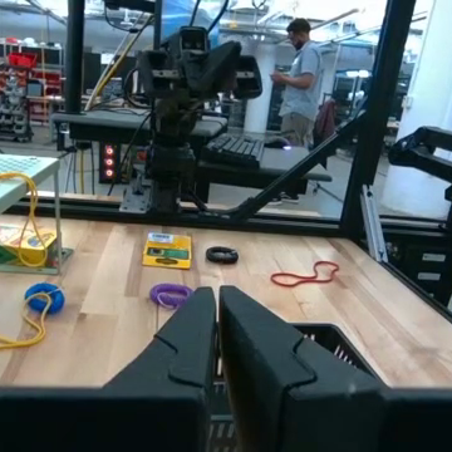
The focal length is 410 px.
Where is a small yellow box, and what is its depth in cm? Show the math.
Location: (167, 251)
Edges: (145, 248), (191, 253)
Size in the image = √((191 − 145)² + (253 − 248)²) = 46 px
True size ≈ 7.3 cm
Distance from the camera = focal length × true size / size in the image = 410 × 7.3 / 46 = 65.1 cm
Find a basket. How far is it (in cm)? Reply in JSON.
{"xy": [222, 433], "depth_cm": 26.8}
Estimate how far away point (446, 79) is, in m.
3.418
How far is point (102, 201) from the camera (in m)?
0.830
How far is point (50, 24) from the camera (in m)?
3.948
